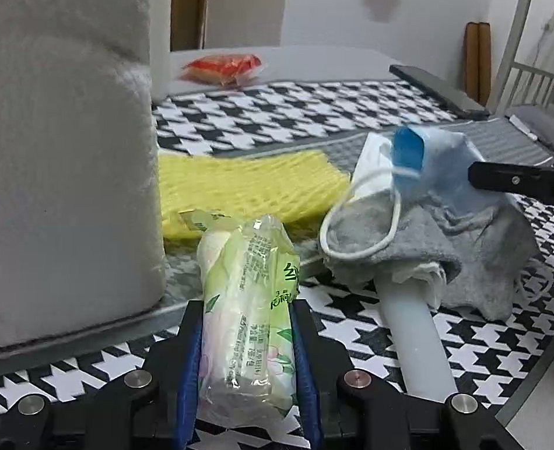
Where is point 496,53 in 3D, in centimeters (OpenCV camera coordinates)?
(145.8, -109.3, 182.3)

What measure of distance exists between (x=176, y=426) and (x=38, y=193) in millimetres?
71

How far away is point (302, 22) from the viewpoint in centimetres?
125.1

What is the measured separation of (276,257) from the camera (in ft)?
0.391

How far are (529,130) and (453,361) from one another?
58.87 inches

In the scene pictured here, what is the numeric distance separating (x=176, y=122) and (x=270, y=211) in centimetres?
15.0

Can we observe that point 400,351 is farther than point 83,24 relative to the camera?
Yes

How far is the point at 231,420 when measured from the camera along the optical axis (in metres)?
0.089

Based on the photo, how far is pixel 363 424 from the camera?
65mm

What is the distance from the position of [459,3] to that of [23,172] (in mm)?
2233

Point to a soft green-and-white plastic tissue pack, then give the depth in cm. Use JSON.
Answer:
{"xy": [249, 320], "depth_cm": 9.7}

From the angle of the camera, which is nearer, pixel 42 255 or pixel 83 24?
pixel 83 24

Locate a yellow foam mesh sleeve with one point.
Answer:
(244,186)

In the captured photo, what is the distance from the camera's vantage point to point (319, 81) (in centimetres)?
41.1

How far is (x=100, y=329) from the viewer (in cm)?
13.6

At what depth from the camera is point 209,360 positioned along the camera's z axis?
8.7cm

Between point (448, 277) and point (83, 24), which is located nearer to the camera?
point (83, 24)

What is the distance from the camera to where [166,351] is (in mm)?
86

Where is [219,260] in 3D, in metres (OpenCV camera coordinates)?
(-0.018, 0.012, 0.114)
